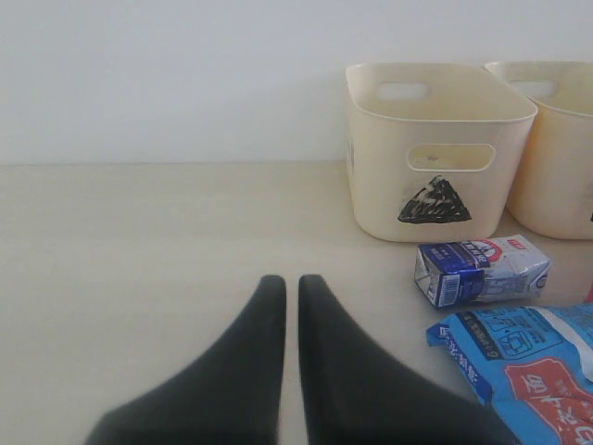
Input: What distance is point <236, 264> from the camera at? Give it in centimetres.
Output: 42.2
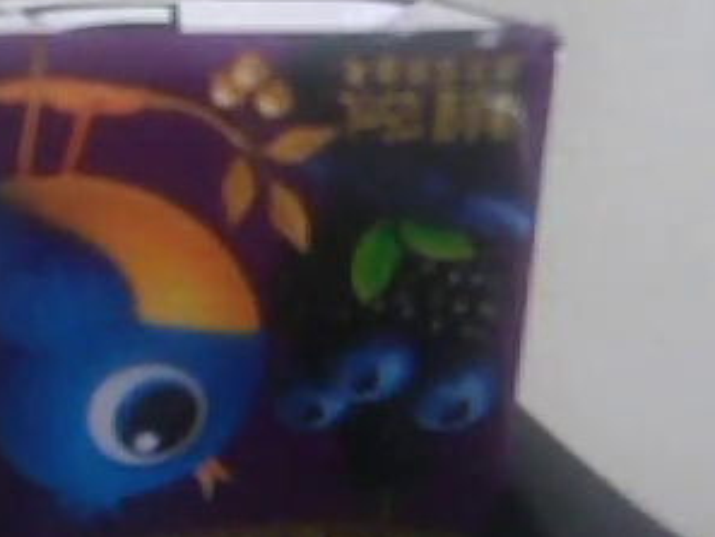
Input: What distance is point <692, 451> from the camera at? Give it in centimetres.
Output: 28.9
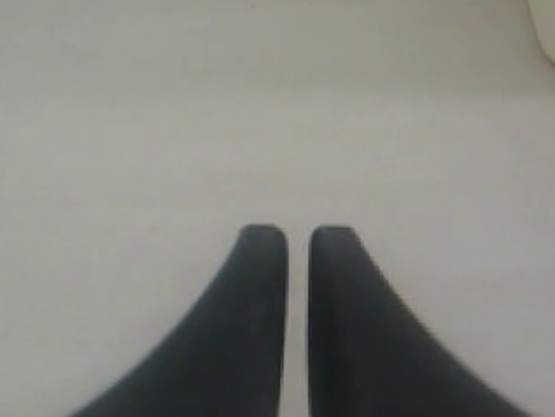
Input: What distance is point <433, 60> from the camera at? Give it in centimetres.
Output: 47.6
